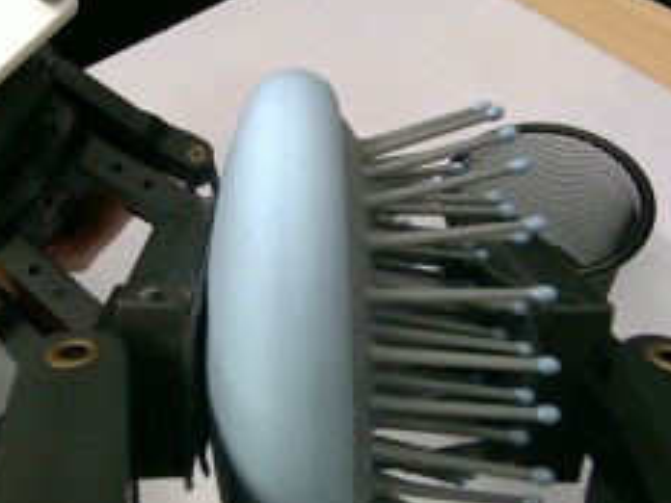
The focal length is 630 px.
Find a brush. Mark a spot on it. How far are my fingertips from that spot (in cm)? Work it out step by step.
Where the fingertips would meet: at (320, 236), depth ≈ 11.2 cm
Brush: at (386, 371), depth ≈ 8.3 cm
Ahead = object depth − fingertip depth = 8.3 − 11.2 = -2.9 cm
Right of the fingertips ≈ 0.6 cm
Down from the fingertips ≈ 1.6 cm
Total distance = √(ahead² + right² + down²) = √((-2.9)² + 0.6² + 1.6²) = 3.4 cm
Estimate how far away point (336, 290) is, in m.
0.071
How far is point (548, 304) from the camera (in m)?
0.077
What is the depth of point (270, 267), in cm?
7.1
